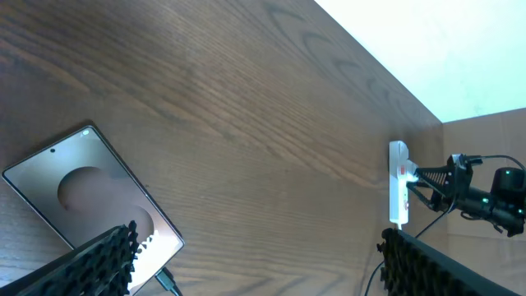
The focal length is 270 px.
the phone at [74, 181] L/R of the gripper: left
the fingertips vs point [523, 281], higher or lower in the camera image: higher
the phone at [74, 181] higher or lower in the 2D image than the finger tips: higher
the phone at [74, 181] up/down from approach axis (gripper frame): down by 0.063 m
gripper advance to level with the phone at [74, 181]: 0.135 m
